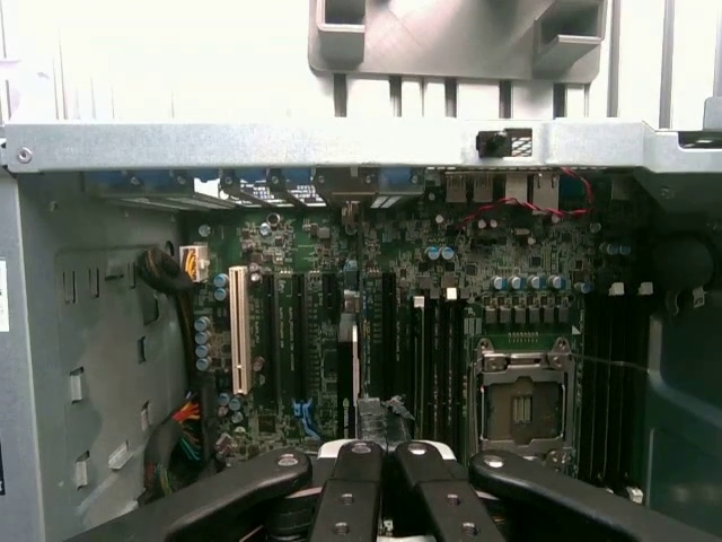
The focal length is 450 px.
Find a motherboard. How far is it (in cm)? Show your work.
Position in the image: (434, 305)
Edges: (195, 313), (583, 322)
Apparent span = √((583 - 195)² + (322 - 313)²) = 388 px
True span ≈ 27.3 cm
Depth = focal length · true span / apparent span = 450 · 27.3 / 388 = 31.7 cm
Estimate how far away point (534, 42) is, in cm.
31.0
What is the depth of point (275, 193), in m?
0.200
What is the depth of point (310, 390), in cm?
31.3
